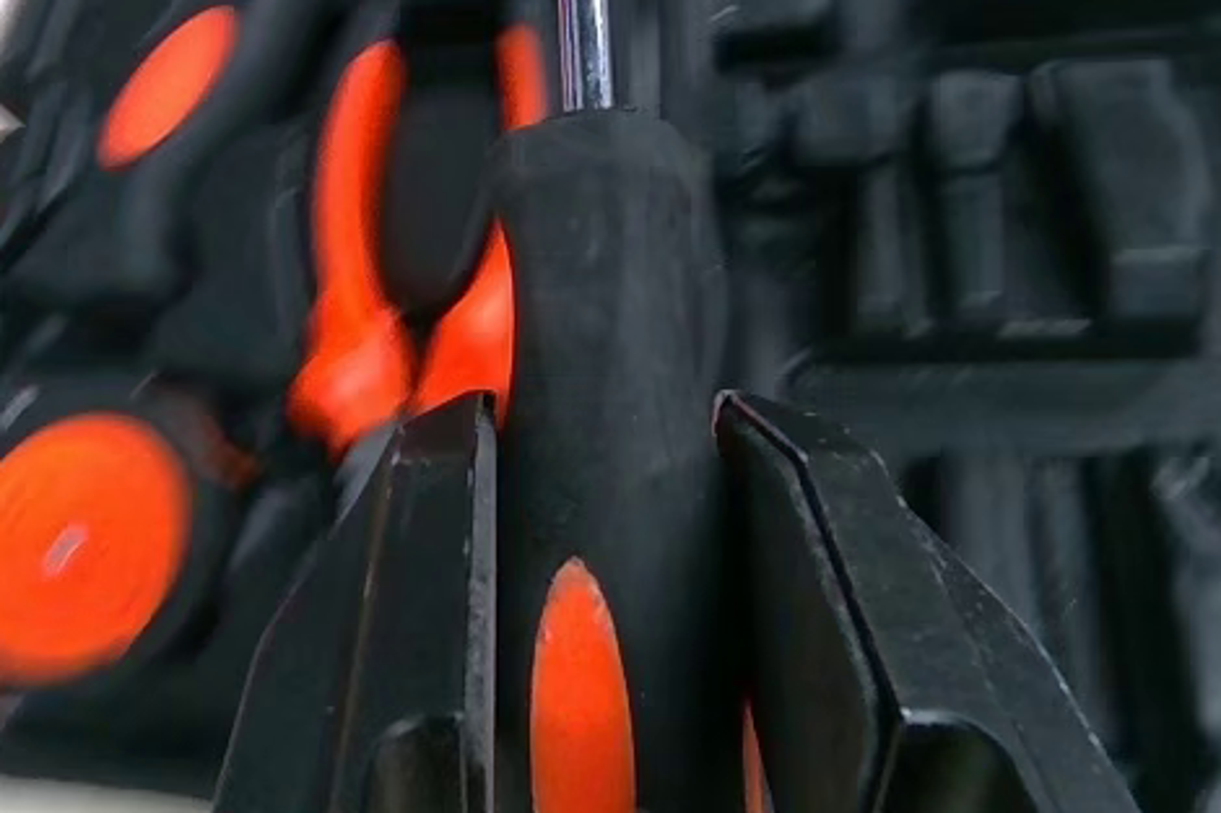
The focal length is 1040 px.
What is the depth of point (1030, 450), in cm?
15.6
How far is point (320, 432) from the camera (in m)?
0.174
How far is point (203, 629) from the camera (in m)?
0.160
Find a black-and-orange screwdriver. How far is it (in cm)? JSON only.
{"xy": [593, 609], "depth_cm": 7.6}
